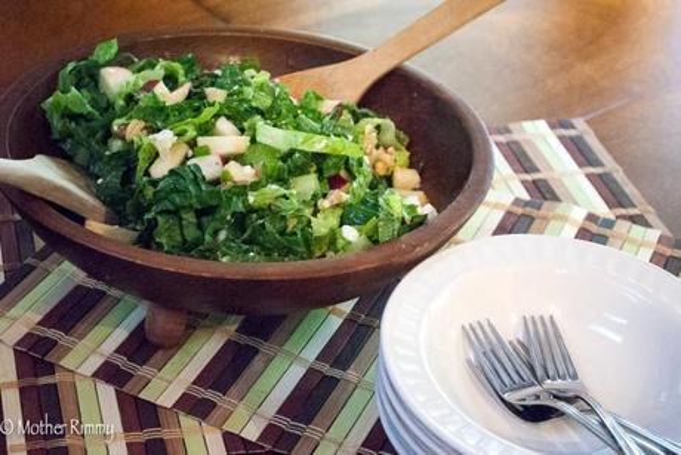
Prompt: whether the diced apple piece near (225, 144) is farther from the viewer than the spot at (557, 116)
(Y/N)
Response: N

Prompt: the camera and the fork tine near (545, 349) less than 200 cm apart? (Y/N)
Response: Y

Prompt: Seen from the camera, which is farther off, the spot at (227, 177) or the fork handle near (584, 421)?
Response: spot at (227, 177)

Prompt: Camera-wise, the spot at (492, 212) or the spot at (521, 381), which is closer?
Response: spot at (521, 381)

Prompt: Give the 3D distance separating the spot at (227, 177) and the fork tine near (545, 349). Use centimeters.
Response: 24.4

